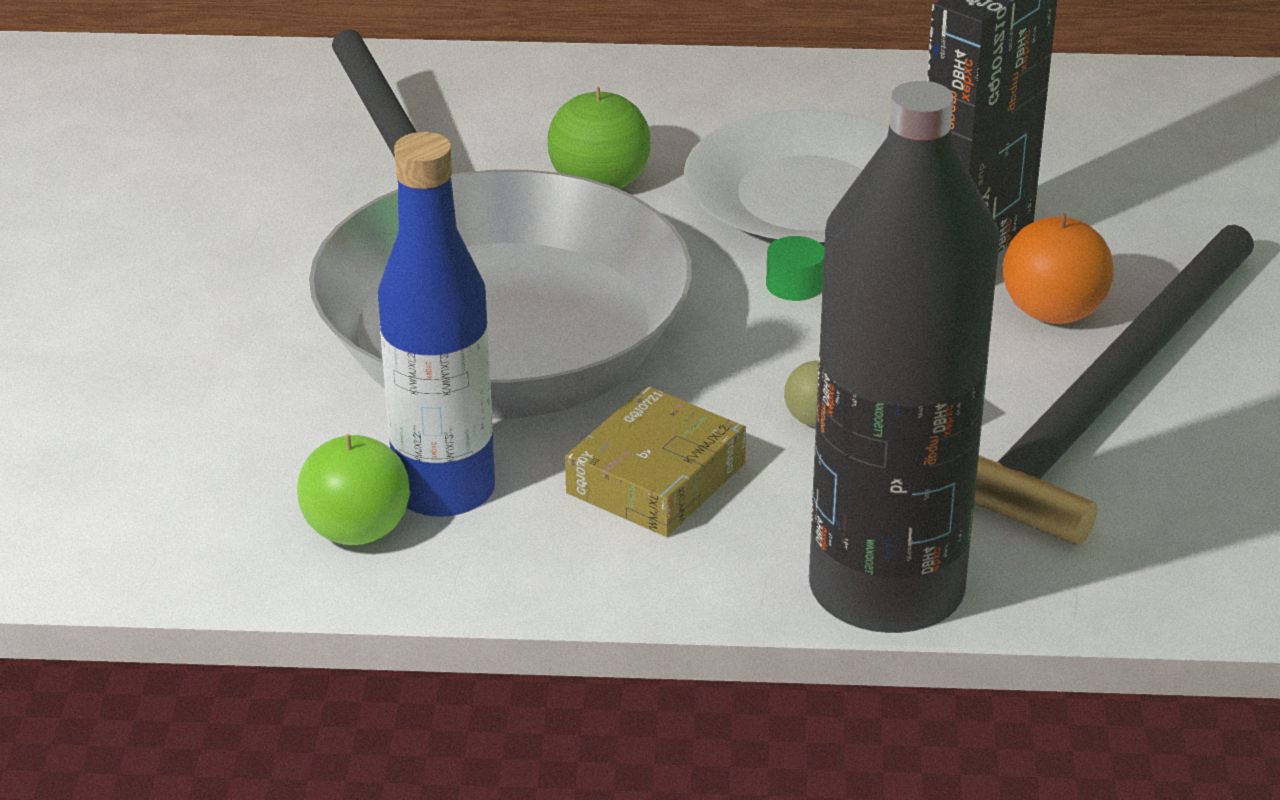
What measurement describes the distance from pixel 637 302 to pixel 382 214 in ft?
0.586

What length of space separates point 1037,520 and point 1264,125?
51.1 cm

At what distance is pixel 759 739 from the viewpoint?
2.214 metres

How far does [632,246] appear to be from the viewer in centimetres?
165.2

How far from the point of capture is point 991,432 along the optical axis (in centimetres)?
152.6

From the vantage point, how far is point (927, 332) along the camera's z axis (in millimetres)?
1262

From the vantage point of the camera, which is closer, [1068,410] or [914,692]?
[1068,410]

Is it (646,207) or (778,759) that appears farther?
(778,759)

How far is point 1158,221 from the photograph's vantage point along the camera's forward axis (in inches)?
67.43

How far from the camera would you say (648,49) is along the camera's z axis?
6.255 ft

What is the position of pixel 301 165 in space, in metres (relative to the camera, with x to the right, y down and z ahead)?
(-0.238, -0.165, 1.775)

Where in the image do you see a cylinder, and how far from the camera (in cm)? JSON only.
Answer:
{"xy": [795, 268], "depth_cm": 162.3}

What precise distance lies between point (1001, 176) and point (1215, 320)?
0.542 ft

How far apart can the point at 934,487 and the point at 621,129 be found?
473 millimetres

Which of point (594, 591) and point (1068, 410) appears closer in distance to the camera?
point (594, 591)

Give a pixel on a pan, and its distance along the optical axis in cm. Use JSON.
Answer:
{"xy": [535, 260], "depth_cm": 167.0}

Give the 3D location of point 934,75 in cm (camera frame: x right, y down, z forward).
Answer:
(18.5, -20.3, 158.5)

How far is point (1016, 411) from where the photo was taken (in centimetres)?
154.3

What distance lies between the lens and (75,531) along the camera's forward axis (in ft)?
4.772
